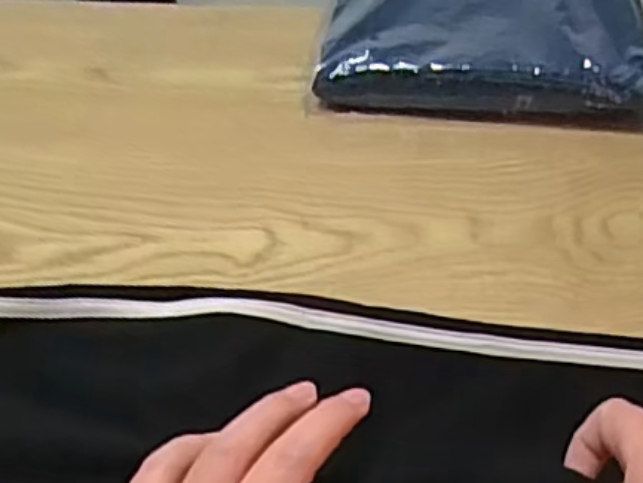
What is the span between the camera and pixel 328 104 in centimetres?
63.5

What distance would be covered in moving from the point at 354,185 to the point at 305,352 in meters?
0.179

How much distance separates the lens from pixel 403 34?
0.645 metres

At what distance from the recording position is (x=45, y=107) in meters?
0.654

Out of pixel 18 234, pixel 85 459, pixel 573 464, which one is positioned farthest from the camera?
pixel 18 234

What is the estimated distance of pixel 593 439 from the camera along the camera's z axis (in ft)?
1.071

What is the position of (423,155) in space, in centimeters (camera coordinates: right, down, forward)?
(7.0, -5.9, 58.1)

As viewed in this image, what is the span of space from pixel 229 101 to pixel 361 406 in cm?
38.3

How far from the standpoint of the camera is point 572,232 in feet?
1.706

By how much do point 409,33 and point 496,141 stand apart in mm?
117

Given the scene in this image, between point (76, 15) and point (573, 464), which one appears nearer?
point (573, 464)

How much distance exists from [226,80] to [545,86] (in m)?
0.246

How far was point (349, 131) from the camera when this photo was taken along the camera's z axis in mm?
608

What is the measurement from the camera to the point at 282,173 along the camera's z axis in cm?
57.5

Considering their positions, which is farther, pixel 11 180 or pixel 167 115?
pixel 167 115

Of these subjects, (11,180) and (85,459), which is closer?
(85,459)

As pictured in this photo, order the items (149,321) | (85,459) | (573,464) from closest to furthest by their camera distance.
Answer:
1. (573,464)
2. (85,459)
3. (149,321)

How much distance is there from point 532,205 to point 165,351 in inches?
10.08

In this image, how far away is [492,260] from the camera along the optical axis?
19.81 inches

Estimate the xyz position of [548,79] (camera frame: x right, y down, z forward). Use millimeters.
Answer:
(163, -117, 600)

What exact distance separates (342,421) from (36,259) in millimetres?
276

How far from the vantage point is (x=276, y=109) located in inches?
25.20

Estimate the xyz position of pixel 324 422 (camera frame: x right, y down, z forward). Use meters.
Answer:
(0.001, 0.065, 0.306)
